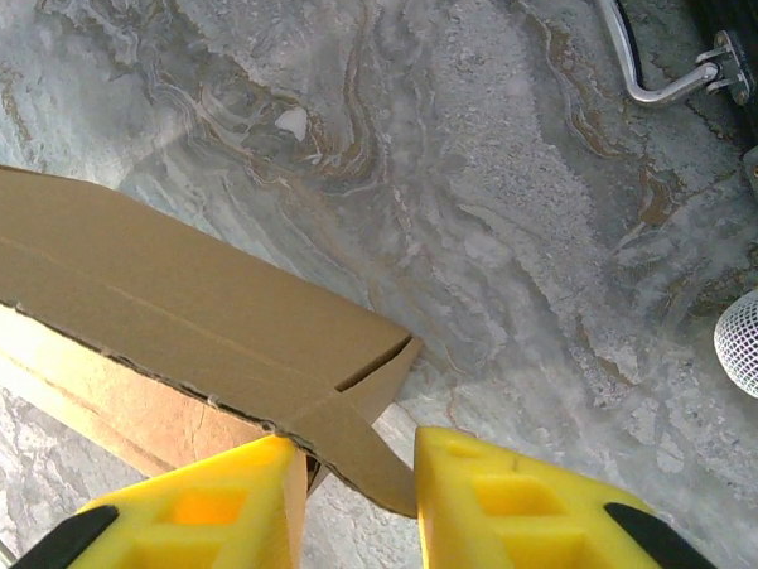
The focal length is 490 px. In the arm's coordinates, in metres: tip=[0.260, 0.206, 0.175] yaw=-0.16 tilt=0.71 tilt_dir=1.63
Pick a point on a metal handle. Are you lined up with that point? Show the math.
Metal handle: pixel (675, 92)
Going straight down, the gripper lands at: (363, 452)
Gap right in the picture ≈ 0.130 m
Gap up in the picture ≈ 0.144 m
Picture right, in the arm's axes = (cos(yaw), sin(yaw)) = (cos(-0.16), sin(-0.16)) = (0.987, -0.159)
Picture up, in the arm's axes = (-sin(yaw), cos(yaw)) = (0.159, 0.987)
Move = gap right * picture right + gap up * picture up = 0.130 * (0.987, -0.159) + 0.144 * (0.159, 0.987) = (0.151, 0.121) m
Target = tip + move = (0.260, 0.206) + (0.151, 0.121) = (0.411, 0.327) m
Length of the move = sqrt(0.151^2 + 0.121^2) = 0.193 m
Lined up (within 0.02 m)? 0.193 >= 0.02, so no
